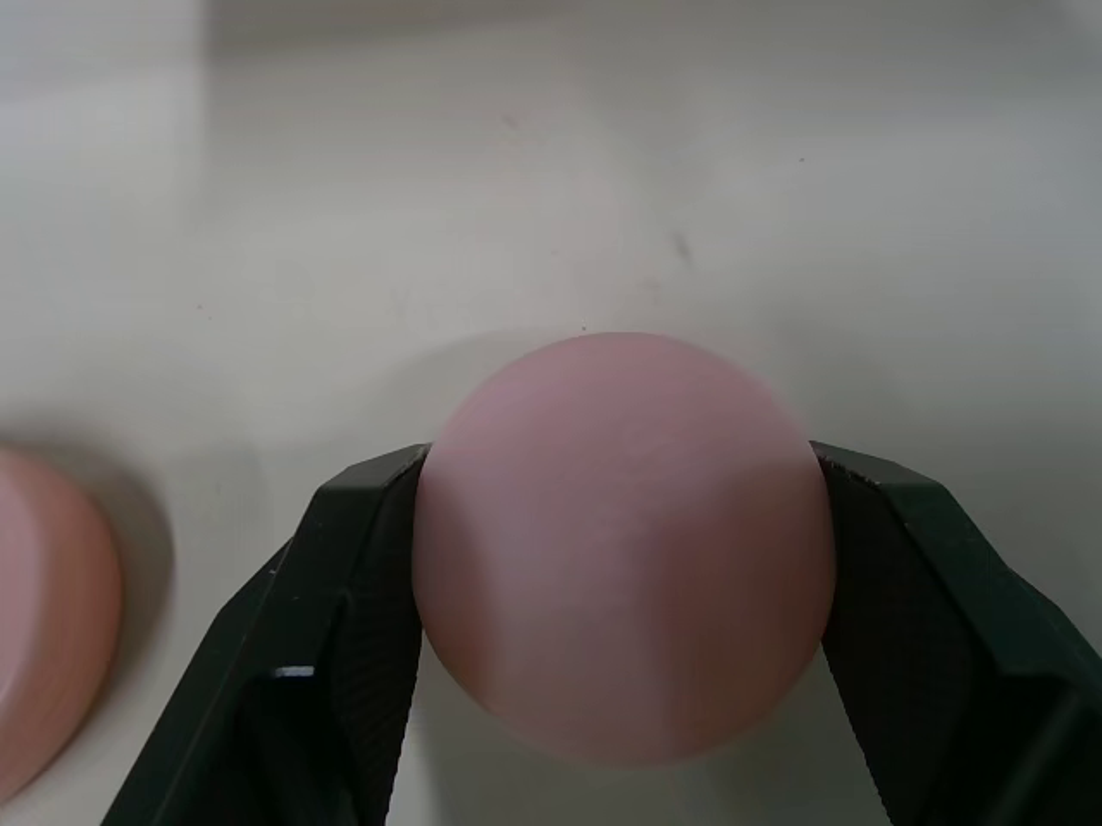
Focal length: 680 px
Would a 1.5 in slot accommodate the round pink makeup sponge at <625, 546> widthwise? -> Nope
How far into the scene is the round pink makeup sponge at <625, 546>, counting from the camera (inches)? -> 3.1 in
